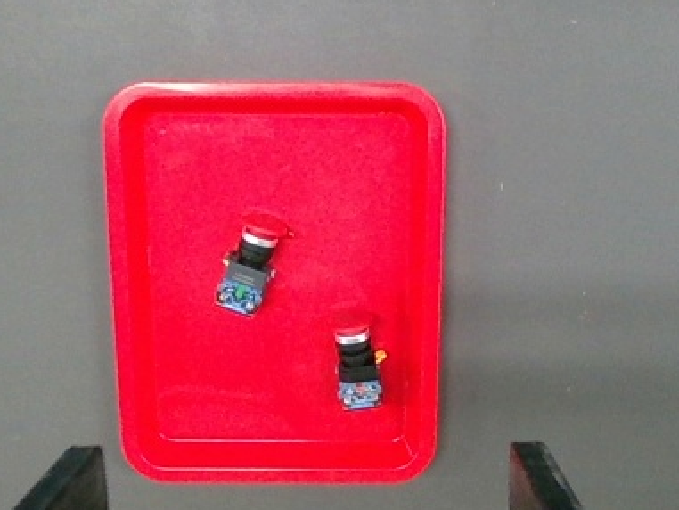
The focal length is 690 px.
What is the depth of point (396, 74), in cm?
55.3
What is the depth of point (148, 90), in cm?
53.5
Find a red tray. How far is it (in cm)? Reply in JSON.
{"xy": [229, 394], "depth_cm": 59.8}
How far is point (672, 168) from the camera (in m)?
0.57
